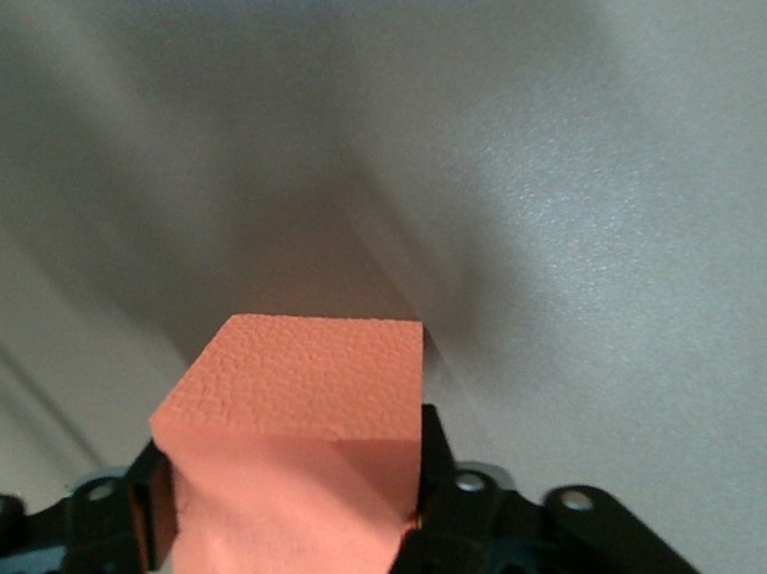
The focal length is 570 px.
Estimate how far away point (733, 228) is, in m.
0.147
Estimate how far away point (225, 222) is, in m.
0.172
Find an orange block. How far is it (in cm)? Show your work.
Pixel: (287, 433)
Edge pixels: (167, 453), (418, 453)
Size in the image = 418 - 167 = 251 px
True size: about 5.6 cm
Distance = focal length * true size / size in the image = 570 * 5.6 / 251 = 12.7 cm
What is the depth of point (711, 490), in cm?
16.6
